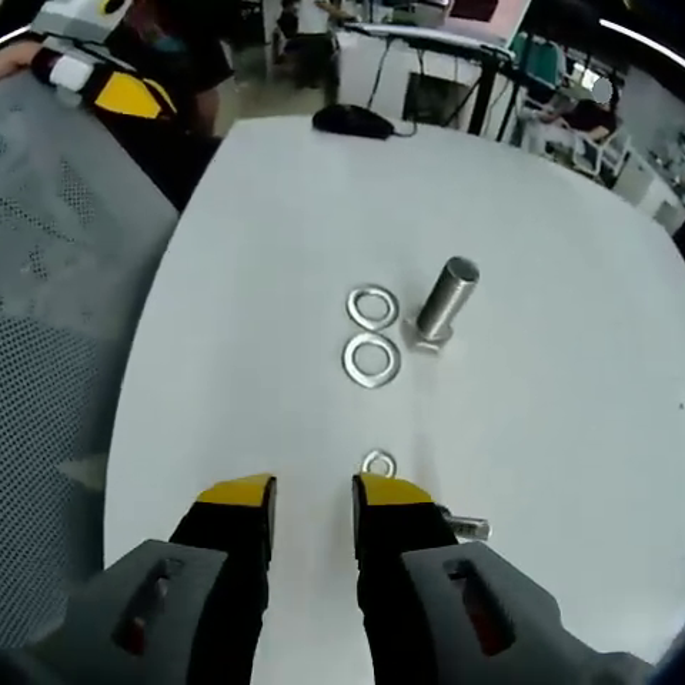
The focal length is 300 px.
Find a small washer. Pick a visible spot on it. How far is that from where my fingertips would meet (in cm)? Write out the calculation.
Where the fingertips would meet: pixel (328, 464), depth ~ 12.8 cm
Small washer: pixel (370, 291), depth ~ 20.7 cm
Forward = object depth - fingertip depth = 20.7 - 12.8 = 7.9 cm
Right of the fingertips ~ 3.6 cm
Down from the fingertips ~ -9.0 cm
Total distance = sqrt(forward**2 + right**2 + down**2) = sqrt(7.9**2 + 3.6**2 + (-9.0)**2) = 12.5 cm
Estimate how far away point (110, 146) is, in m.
0.183
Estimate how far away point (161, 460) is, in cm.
15.6
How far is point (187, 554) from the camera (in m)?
0.056
